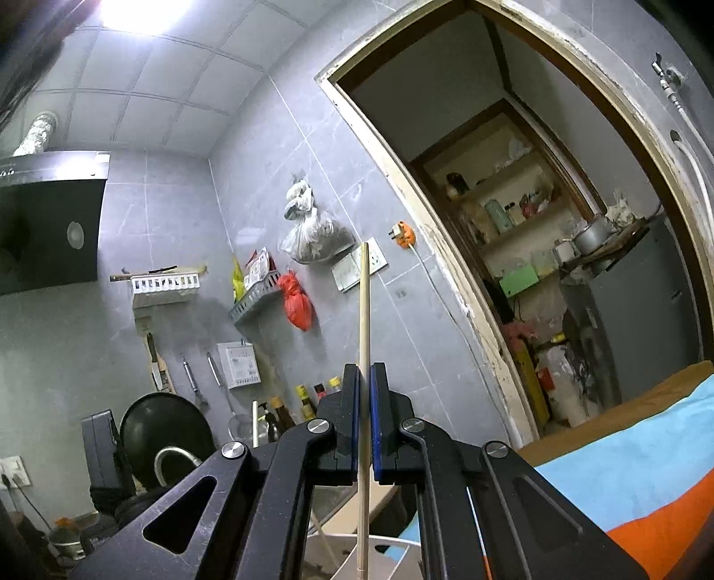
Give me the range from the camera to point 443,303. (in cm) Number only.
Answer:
66
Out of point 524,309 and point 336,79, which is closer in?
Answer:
point 336,79
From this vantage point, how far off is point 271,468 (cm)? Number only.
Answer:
6
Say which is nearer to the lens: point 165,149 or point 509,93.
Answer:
point 165,149
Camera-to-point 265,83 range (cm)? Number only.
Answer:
95
